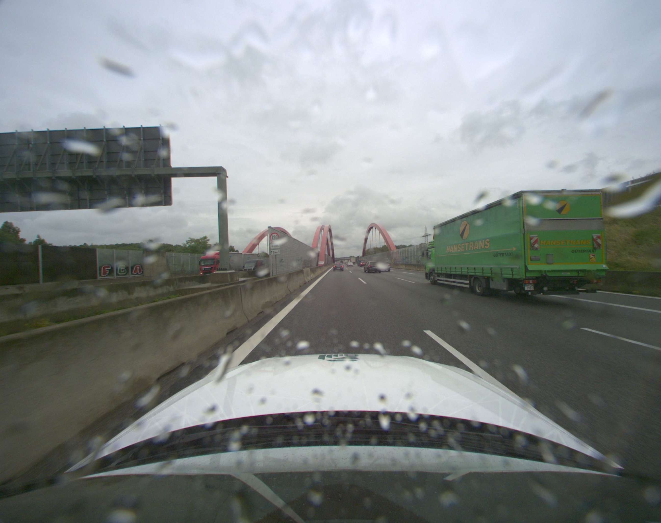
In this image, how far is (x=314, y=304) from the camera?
29.6ft

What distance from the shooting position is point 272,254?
57.8 feet

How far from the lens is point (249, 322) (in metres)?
6.44

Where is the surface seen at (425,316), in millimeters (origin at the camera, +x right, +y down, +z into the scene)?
(2471, 1526, 6742)

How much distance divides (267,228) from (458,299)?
42.3 feet

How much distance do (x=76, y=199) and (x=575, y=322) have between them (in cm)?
2478

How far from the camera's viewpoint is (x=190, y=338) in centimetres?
416

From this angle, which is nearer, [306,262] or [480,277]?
[480,277]

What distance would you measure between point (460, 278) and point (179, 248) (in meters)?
56.3

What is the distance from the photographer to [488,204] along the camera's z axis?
9.81 metres

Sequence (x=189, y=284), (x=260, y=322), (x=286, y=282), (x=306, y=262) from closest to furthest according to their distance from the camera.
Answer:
(x=260, y=322) → (x=286, y=282) → (x=189, y=284) → (x=306, y=262)

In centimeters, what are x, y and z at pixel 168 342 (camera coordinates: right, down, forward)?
(-247, 121, 368)

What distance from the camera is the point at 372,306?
8.47m

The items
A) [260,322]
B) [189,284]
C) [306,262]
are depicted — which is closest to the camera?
[260,322]

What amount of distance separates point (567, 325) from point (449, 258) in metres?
8.19

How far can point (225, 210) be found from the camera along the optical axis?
15.0m

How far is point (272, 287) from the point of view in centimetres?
955

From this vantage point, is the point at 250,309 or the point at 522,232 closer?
the point at 250,309

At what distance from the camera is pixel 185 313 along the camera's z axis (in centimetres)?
412

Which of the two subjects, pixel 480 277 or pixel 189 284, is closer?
pixel 480 277

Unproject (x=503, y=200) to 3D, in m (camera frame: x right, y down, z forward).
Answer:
(5.96, -2.08, 8.78)

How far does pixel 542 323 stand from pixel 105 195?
2232 centimetres

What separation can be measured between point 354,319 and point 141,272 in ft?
118
